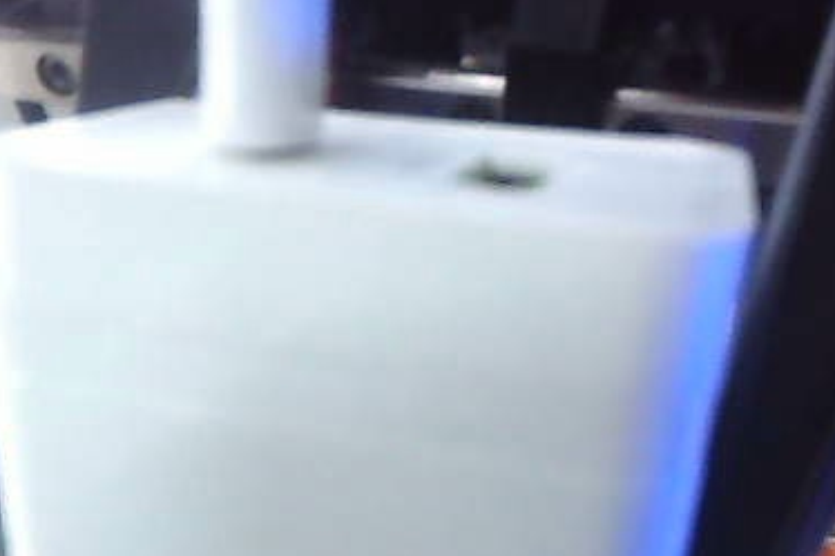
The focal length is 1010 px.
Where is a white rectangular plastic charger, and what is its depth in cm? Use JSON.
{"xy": [351, 411], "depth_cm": 5.6}
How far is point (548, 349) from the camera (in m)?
0.05
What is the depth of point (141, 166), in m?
0.06
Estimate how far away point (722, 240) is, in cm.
5.0
